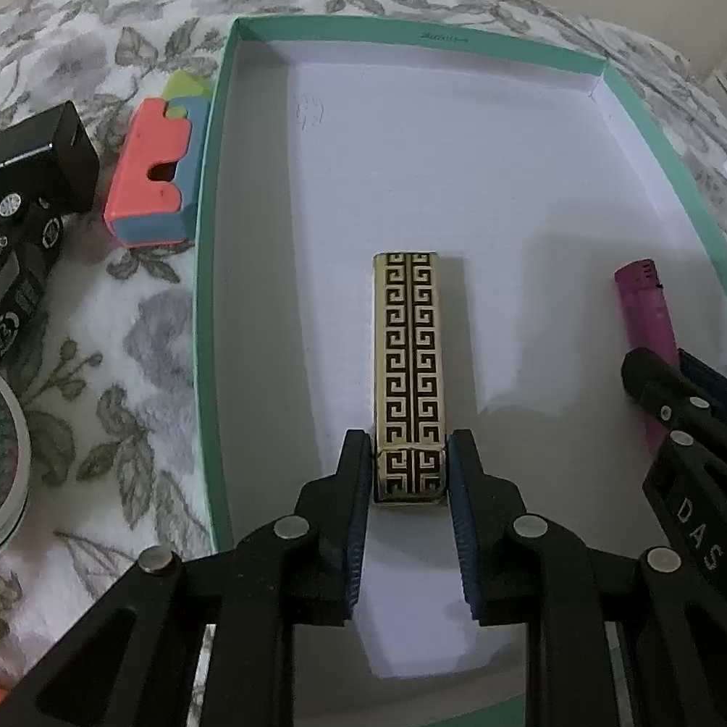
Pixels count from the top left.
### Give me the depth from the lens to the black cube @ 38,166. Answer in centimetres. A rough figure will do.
12 cm.

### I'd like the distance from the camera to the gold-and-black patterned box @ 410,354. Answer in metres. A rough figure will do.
0.13 m.

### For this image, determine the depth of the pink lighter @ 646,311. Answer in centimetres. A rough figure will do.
16 cm.

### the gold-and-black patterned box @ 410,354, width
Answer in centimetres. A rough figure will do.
2 cm.

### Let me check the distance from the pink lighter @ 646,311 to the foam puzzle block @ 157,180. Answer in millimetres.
200 mm.

